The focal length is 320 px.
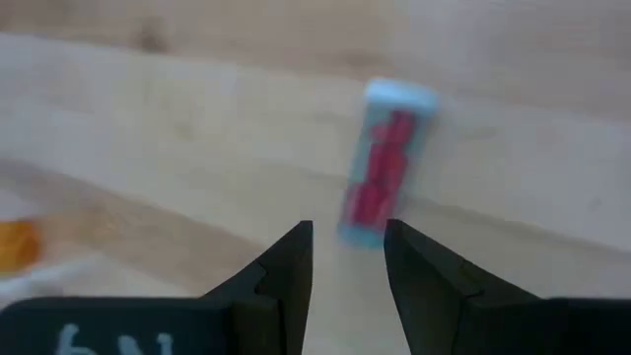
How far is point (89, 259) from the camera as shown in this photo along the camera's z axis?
21.6 cm

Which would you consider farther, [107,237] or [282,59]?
[107,237]

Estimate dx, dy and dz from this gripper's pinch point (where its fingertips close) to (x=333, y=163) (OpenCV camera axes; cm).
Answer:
(-0.4, -2.6, 3.9)

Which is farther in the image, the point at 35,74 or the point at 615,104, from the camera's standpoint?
the point at 35,74

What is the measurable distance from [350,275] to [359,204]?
3.4 cm

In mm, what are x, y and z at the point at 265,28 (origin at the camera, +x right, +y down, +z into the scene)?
(-26, -73, 154)

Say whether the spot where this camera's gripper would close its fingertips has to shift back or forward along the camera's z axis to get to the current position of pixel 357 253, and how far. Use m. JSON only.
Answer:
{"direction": "forward", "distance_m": 0.039}

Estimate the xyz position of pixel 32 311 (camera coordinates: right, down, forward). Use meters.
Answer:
(-0.032, 0.015, 0.036)

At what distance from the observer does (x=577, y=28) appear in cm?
11.2

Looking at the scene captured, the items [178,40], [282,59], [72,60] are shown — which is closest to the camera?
[282,59]

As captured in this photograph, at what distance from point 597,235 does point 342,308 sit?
106mm

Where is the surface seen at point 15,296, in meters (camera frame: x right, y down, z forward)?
(-0.241, 0.093, 0.251)

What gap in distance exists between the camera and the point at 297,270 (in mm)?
74

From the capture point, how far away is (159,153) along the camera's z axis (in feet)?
0.61

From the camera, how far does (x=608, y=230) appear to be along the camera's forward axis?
0.372ft

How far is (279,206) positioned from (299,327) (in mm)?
85

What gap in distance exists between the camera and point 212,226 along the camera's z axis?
0.18m

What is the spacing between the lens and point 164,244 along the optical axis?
190mm

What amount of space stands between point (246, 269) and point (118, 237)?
0.574 ft

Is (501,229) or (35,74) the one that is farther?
(35,74)

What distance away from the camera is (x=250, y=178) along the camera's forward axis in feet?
0.54

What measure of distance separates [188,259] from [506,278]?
16.1 centimetres

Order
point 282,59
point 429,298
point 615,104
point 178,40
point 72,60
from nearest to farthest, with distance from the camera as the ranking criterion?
point 429,298 → point 615,104 → point 282,59 → point 178,40 → point 72,60

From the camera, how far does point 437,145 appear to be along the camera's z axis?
13.1cm

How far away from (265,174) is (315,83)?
0.05m

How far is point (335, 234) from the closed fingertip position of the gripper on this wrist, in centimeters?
4.2

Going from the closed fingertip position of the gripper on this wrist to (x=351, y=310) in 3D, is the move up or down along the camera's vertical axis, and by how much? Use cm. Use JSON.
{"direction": "down", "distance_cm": 4.4}
